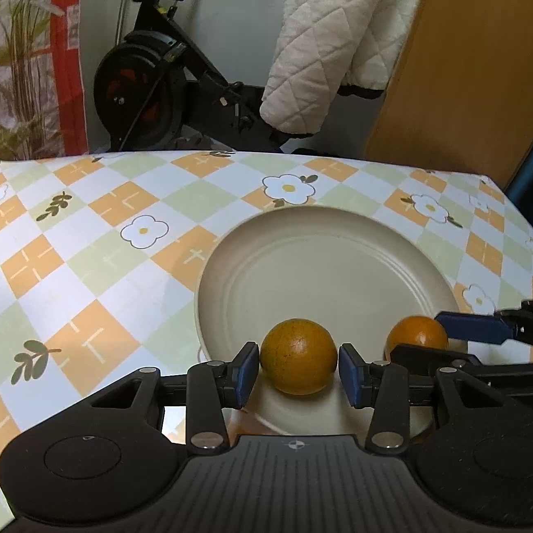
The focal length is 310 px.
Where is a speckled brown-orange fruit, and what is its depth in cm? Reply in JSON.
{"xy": [298, 356], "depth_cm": 14.5}
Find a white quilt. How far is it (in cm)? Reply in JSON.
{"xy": [330, 43], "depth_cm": 51.6}
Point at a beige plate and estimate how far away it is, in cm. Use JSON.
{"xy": [332, 267], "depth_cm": 25.0}
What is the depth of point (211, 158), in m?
0.34
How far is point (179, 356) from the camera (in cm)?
18.4
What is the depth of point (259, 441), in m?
0.06
